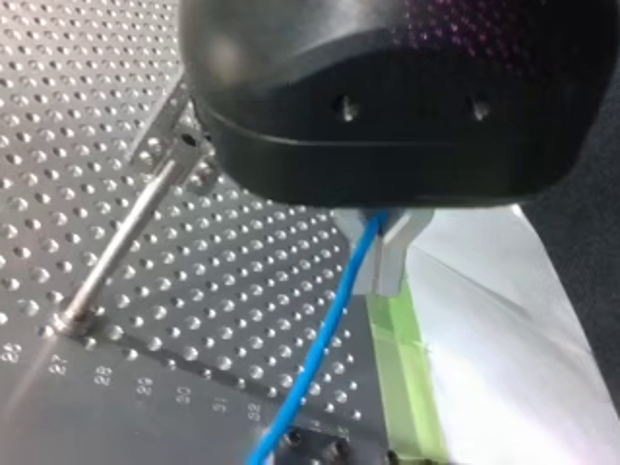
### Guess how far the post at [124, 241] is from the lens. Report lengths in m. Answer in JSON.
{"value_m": 0.247}

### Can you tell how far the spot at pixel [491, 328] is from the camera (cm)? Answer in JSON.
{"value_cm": 52.1}

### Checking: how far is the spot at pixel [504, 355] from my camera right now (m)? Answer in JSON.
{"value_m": 0.506}

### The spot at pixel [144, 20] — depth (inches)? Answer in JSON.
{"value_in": 19.7}

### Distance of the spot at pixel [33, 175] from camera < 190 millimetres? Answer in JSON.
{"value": false}

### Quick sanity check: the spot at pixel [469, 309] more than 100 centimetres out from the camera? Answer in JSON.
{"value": false}

